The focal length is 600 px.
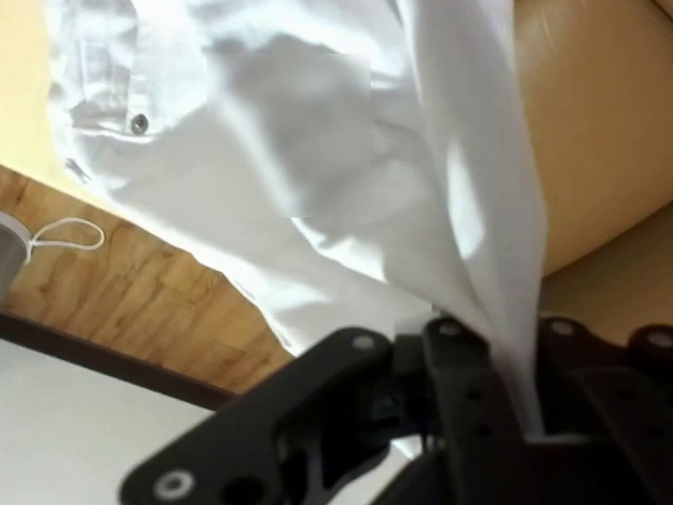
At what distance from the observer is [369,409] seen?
12.0 centimetres

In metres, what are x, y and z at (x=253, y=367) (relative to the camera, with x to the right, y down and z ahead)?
(-0.314, 0.435, 2.316)

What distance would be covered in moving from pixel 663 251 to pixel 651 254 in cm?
2.1

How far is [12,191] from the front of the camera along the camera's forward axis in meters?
1.754

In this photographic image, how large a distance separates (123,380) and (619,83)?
6.473ft

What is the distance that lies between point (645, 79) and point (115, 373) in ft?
6.570

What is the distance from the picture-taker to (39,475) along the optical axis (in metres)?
1.967

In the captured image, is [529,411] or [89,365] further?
[89,365]

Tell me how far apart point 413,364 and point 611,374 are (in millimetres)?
37

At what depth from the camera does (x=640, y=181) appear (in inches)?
39.62

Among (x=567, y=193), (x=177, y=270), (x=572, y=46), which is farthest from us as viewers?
(x=177, y=270)

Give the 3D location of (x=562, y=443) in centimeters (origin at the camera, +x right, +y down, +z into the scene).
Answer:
(3.6, 3.0, 9.5)

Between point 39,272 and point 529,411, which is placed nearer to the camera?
point 529,411

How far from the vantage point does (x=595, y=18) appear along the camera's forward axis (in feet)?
2.653

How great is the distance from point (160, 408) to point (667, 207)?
74.17 inches

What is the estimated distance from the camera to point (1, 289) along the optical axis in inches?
69.12

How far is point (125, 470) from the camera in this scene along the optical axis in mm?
2118

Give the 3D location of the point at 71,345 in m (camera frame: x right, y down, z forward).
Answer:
(-0.953, 0.335, 2.228)

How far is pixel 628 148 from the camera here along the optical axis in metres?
0.958

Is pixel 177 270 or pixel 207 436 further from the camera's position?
pixel 177 270

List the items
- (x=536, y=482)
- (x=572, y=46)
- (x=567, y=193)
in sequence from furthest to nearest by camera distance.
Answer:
(x=567, y=193) > (x=572, y=46) > (x=536, y=482)

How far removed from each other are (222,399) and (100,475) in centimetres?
53.6

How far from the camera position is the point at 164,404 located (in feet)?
7.602
